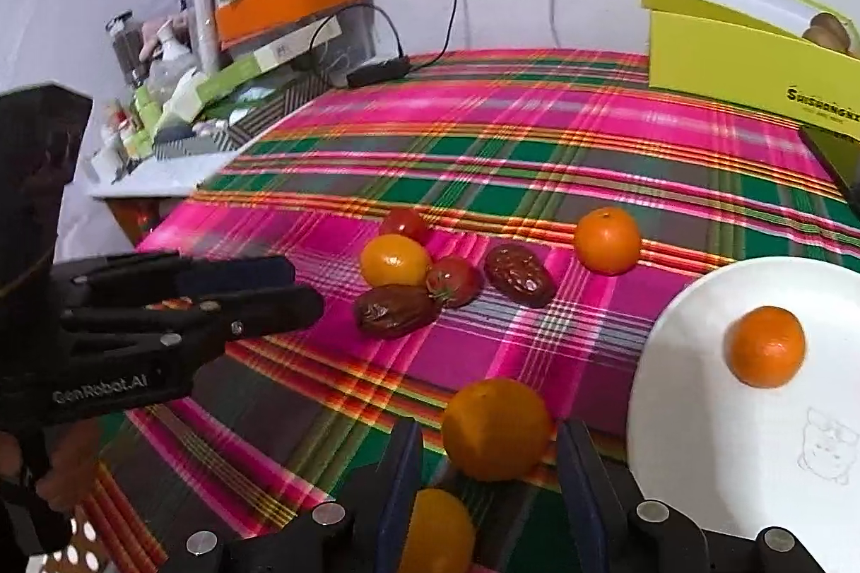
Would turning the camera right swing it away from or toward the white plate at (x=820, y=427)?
toward
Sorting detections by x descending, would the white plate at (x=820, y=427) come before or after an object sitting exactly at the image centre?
before
